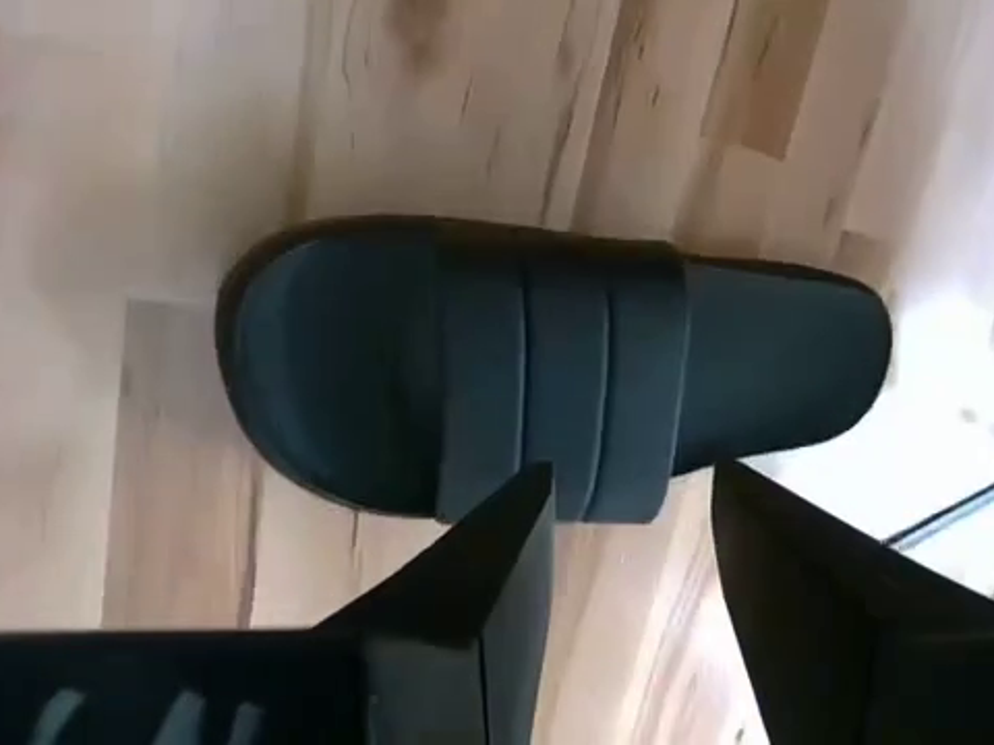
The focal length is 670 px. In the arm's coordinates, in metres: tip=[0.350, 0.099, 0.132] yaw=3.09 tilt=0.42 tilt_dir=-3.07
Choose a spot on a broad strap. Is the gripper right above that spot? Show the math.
Broad strap: at (564, 303)
Going straight down, the gripper lands at: (484, 348)
Offset right in the picture ~ 0.023 m
Offset up in the picture ~ 0.012 m
Picture right, in the arm's axes = (cos(yaw), sin(yaw)) = (cos(3.09), sin(3.09)) = (-0.999, 0.052)
Picture up, in the arm's axes = (-sin(yaw), cos(yaw)) = (-0.052, -0.999)
Move = offset right * picture right + offset up * picture up = 0.023 * (-0.999, 0.052) + 0.012 * (-0.052, -0.999) = (-0.024, -0.011) m
New position = tip + move = (0.350, 0.099) + (-0.024, -0.011) = (0.326, 0.088) m
Length of the move = sqrt((-0.024)**2 + (-0.011)**2) = 0.026 m
Lined up (within 0.02 m)? 0.026 >= 0.02, so no
